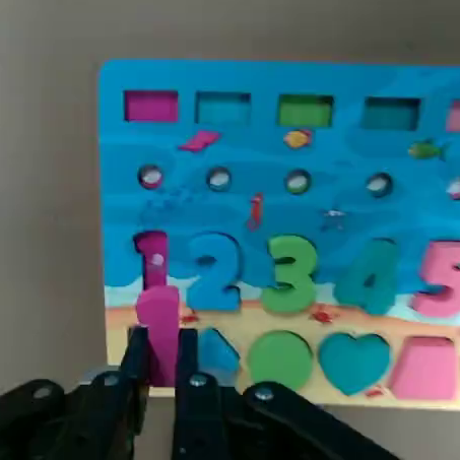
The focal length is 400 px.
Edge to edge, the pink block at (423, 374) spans 32 mm.
